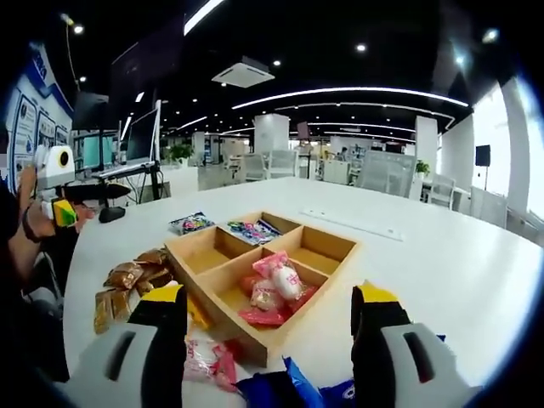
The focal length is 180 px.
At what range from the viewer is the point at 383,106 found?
11.761 feet

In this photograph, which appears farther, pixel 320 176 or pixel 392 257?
pixel 320 176

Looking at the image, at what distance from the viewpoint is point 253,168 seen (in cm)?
338.7

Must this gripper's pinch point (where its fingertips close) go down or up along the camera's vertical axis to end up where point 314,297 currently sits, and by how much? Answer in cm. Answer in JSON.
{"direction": "down", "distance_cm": 2.5}

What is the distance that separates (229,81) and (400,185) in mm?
3488

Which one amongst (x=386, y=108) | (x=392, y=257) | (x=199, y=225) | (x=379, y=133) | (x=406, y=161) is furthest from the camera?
(x=379, y=133)

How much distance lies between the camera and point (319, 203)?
58.6cm

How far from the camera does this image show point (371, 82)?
8.631 ft

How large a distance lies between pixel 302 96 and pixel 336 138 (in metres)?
1.75

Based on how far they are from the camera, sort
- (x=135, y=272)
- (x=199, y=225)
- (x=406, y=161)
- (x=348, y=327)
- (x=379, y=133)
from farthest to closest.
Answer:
(x=379, y=133)
(x=406, y=161)
(x=199, y=225)
(x=135, y=272)
(x=348, y=327)

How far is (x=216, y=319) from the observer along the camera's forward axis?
138mm

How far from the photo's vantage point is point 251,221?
339mm

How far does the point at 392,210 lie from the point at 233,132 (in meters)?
5.53

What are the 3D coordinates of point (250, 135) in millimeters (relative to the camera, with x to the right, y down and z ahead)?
(-612, -2254, 5297)

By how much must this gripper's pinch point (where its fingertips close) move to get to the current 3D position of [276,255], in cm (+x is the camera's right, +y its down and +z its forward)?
(-0.4, -0.3, 6.0)

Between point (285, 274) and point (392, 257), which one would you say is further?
point (392, 257)

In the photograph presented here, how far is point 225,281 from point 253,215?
0.17 m

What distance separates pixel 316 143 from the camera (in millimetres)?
5412

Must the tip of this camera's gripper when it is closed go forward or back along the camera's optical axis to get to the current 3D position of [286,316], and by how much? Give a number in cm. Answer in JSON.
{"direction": "forward", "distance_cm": 2.0}

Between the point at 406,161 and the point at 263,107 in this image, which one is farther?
the point at 263,107

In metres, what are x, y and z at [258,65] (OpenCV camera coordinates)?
(-0.193, -2.498, 2.433)

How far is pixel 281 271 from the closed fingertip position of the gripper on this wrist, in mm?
40

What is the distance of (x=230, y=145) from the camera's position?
5.29 metres

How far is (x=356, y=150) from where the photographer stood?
4.72 m

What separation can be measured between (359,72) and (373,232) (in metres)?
3.78

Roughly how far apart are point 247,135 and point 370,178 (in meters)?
4.86
